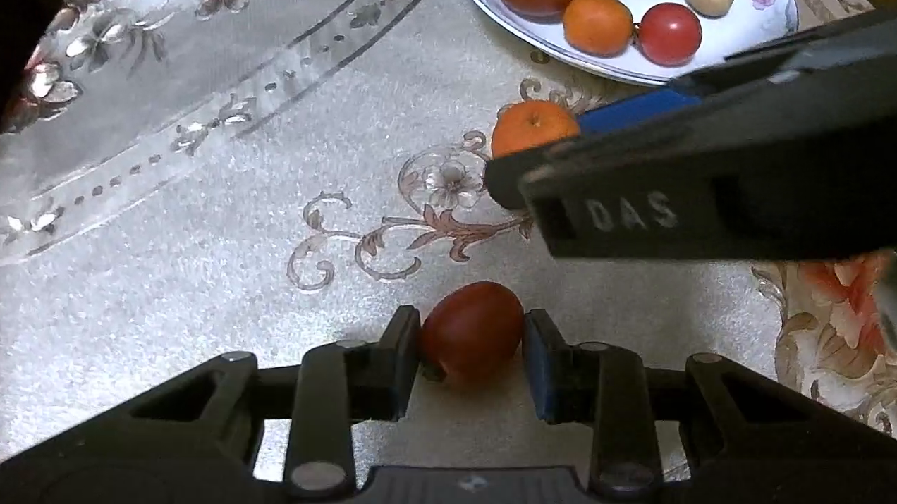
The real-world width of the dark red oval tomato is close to 2.8 cm.
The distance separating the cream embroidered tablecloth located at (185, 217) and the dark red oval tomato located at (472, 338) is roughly 12.7 cm.
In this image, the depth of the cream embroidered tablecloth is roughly 18.8 cm.
